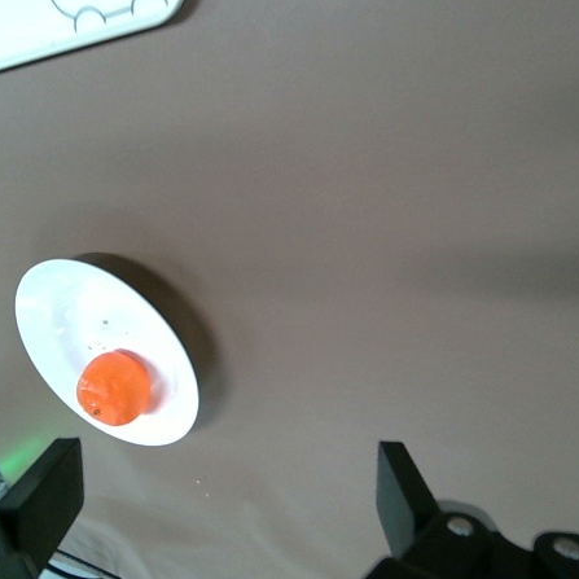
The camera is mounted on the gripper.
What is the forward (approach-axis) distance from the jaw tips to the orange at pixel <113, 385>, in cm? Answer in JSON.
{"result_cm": 31.5}
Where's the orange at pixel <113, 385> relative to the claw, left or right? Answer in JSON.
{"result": "left"}
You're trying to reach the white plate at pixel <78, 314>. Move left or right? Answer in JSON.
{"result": "left"}
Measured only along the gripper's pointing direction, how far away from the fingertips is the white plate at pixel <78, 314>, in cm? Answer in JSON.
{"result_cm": 36.4}
